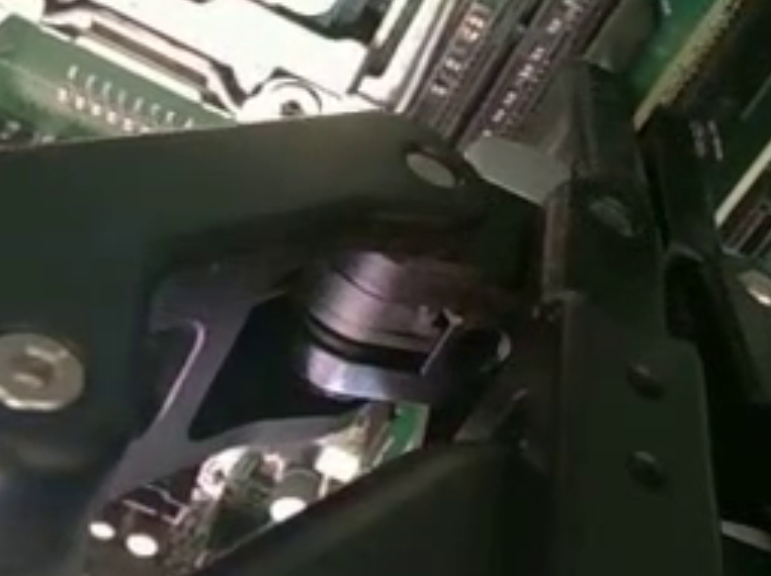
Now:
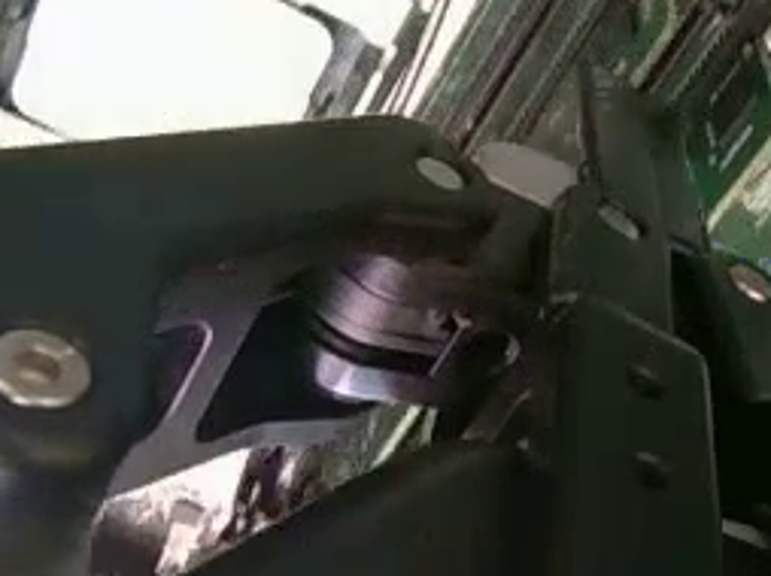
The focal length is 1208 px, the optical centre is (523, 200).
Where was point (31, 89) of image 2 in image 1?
out of view
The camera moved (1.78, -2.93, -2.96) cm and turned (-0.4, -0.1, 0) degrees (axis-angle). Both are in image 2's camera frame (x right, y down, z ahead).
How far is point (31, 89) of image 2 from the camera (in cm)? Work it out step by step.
Same point in image 1: out of view, so can't triangulate
Depth: about 19.4 cm
